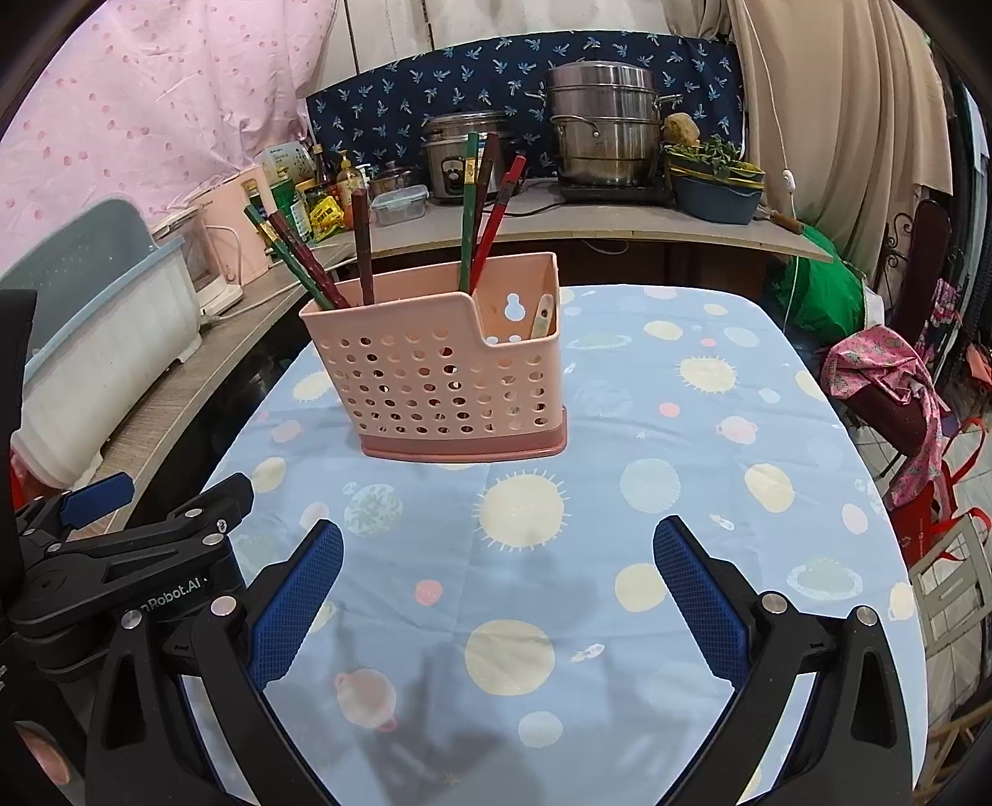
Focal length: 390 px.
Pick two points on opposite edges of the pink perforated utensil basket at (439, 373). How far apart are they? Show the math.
Real size ≈ 15.9 cm
Edges: (426, 266), (444, 461)
Size in pixels = √((444 - 426)² + (461 - 266)²) = 196 px
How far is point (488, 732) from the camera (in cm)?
16.3
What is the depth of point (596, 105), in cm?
62.4
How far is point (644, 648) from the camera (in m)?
0.186
